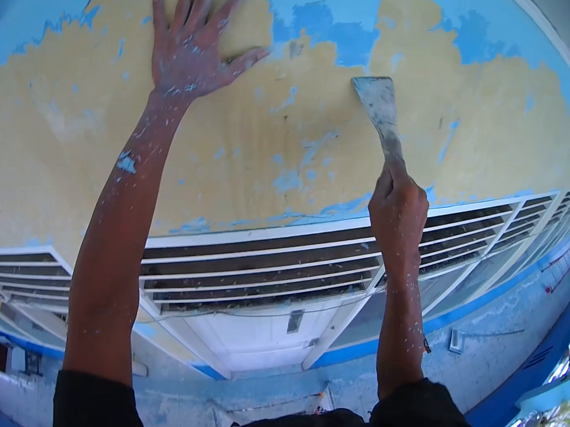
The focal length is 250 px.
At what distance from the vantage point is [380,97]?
0.33 metres

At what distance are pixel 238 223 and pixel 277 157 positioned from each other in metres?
0.17

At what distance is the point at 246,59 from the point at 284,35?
63mm

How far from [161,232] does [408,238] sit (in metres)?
0.47

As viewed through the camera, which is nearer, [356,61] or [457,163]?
[356,61]

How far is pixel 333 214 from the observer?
1.765 ft

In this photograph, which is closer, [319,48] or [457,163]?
[319,48]

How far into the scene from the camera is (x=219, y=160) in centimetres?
39.6

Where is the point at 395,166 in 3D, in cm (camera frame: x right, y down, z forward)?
(14.7, -6.2, 30.3)

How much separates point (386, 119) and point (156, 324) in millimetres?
1102

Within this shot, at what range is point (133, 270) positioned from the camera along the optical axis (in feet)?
0.69

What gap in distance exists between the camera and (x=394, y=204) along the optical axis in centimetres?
28.5

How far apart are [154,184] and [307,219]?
35.0 centimetres

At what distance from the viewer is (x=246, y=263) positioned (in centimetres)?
67.8

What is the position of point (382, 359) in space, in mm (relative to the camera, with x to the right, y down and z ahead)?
(161, 231, 327)

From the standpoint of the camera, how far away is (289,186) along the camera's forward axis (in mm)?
459

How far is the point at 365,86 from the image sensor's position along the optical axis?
32.8 centimetres

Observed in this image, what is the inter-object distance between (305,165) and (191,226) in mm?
264

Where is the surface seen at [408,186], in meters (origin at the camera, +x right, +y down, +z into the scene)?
(0.152, -0.033, 0.277)

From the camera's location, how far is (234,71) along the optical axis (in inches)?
10.66
